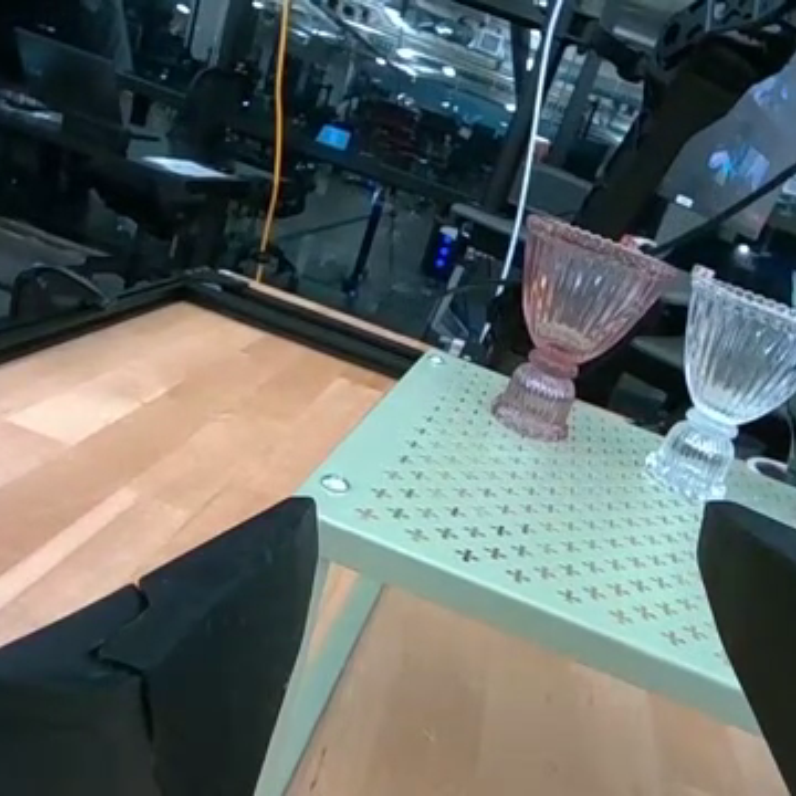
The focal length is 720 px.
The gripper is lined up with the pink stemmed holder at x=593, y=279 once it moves 2.0 inches right and 0.2 inches up.
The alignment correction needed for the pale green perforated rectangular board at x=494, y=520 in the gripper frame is 0.3 inches right and 2.4 inches down.
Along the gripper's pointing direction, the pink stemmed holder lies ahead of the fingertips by 7.7 inches.
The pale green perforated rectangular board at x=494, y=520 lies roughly 5.1 inches from the fingertips.
